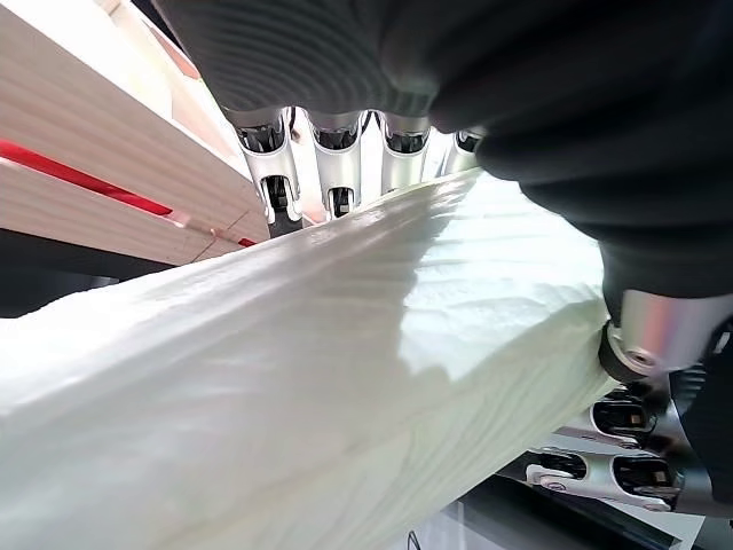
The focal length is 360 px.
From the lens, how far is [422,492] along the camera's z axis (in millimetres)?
86

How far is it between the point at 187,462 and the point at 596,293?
0.114m

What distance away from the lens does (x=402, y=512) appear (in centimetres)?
8.4

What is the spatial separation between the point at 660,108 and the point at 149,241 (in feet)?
1.351

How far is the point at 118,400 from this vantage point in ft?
0.242

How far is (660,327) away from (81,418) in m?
0.123

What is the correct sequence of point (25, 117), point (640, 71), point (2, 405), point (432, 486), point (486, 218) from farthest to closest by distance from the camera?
point (25, 117), point (486, 218), point (432, 486), point (2, 405), point (640, 71)

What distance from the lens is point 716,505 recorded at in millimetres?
132

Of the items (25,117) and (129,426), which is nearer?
(129,426)

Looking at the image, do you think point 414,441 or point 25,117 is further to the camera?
point 25,117

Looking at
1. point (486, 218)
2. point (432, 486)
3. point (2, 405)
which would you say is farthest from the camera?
point (486, 218)

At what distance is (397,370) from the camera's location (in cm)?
8.7

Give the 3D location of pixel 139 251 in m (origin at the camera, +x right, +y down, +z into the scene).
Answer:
(-0.237, -0.045, 0.363)

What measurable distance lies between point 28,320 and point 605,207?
0.423ft

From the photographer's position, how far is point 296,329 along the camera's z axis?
3.53 inches

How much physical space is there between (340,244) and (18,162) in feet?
0.895

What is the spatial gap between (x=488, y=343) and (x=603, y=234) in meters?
0.036

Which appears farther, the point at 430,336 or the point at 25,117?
the point at 25,117

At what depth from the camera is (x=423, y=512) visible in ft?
0.300

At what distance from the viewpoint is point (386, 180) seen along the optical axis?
149 millimetres

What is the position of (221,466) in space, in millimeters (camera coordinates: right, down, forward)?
(-30, 33, 71)

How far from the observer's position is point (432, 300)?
100 millimetres

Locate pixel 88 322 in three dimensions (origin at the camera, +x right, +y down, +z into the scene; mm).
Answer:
(-63, 6, 79)
